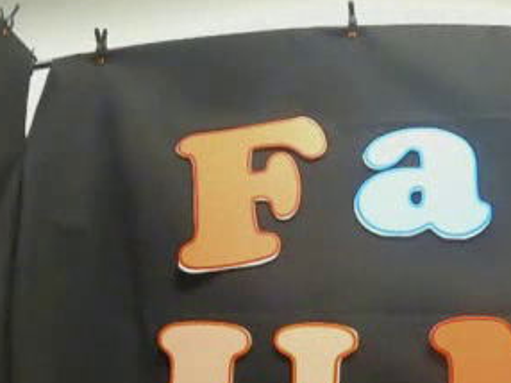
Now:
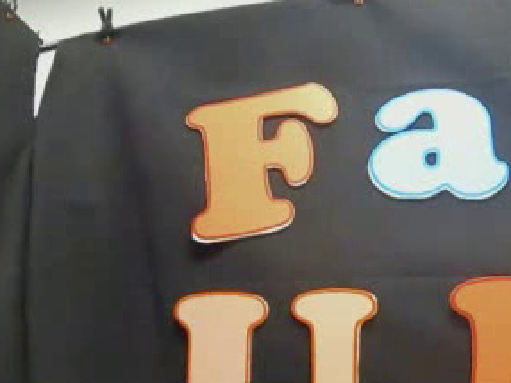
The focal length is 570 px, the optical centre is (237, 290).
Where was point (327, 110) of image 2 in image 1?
[317, 144]
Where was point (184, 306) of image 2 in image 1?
[169, 335]
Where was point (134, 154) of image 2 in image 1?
[124, 180]
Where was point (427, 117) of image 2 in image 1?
[415, 155]
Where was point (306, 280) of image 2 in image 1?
[289, 313]
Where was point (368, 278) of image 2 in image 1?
[350, 313]
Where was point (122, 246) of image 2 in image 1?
[109, 271]
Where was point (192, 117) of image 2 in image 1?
[183, 145]
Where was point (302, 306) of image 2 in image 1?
[285, 339]
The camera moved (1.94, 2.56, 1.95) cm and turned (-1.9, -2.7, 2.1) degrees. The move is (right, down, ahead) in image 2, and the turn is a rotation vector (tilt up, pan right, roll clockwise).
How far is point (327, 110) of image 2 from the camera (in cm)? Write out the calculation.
Match in image 1: (317, 144)
Lens distortion: too large to triangulate
Depth by eye ≈ 95.6 cm
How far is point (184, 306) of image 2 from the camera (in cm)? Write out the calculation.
Match in image 1: (169, 335)
Lens distortion: too large to triangulate
Depth by eye ≈ 96.9 cm
